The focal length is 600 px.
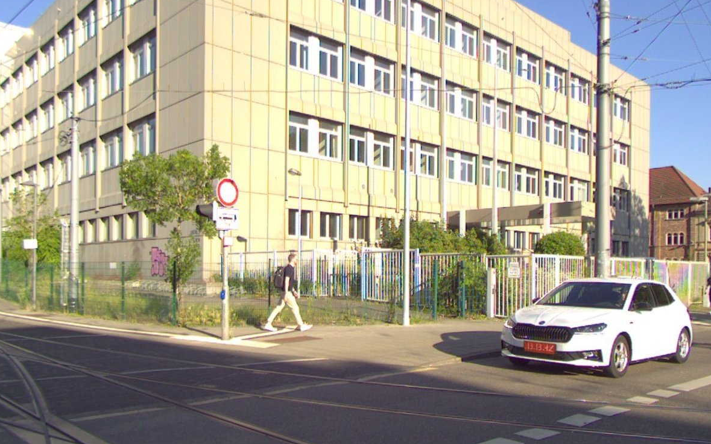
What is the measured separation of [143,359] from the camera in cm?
946

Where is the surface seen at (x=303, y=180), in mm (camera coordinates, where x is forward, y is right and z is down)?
(34023, -2977, -2251)

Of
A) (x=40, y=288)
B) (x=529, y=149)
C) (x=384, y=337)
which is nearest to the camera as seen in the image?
(x=384, y=337)

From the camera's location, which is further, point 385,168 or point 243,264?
point 385,168

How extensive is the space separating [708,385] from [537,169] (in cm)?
4679

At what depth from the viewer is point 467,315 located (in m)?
18.1

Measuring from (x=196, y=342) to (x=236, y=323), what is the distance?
3987 millimetres

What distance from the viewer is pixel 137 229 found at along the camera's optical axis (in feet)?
114

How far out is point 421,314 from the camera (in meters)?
16.5

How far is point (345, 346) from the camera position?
11237 mm

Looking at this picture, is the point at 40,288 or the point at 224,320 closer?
the point at 224,320

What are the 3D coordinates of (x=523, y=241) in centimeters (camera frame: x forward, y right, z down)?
(5102, 1385, 160)

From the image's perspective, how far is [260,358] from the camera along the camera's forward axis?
9841 mm

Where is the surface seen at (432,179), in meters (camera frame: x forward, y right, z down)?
(42.32, 5.23, -2.79)

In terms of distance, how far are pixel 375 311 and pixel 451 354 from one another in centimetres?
834

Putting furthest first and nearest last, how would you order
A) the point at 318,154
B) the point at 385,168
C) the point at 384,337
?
the point at 385,168 > the point at 318,154 > the point at 384,337

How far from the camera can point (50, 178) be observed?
46.9 m

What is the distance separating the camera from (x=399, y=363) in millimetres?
9462

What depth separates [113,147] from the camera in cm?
3775

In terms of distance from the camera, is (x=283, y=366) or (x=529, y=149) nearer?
(x=283, y=366)

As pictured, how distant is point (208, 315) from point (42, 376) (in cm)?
885

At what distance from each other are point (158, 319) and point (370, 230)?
71.3 feet

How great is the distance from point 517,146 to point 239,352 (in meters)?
43.1
